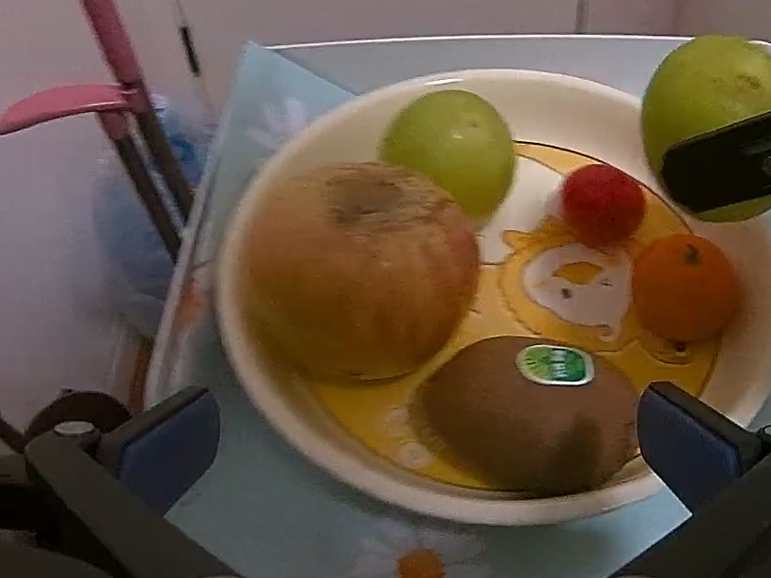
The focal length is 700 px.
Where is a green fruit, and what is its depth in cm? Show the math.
Position in the image: (448, 150)
Edge pixels: (402, 109), (512, 183)
Size in the image = √((512 - 402)² + (183 - 109)²) = 133 px
Physical size ≈ 4.9 cm
Depth = focal length · physical size / size in the image = 700 · 4.9 / 133 = 25.8 cm
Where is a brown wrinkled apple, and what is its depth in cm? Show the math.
Position in the image: (357, 271)
Edge pixels: (242, 272), (479, 272)
Size in the image = 479 - 242 = 237 px
Physical size ≈ 7.1 cm
Depth = focal length · physical size / size in the image = 700 · 7.1 / 237 = 21.0 cm
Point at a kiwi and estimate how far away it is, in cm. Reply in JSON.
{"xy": [527, 416], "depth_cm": 18.5}
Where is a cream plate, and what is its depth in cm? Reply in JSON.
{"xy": [249, 336], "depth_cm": 21.6}
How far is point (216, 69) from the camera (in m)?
1.33
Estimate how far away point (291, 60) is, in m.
0.32
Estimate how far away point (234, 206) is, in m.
0.25
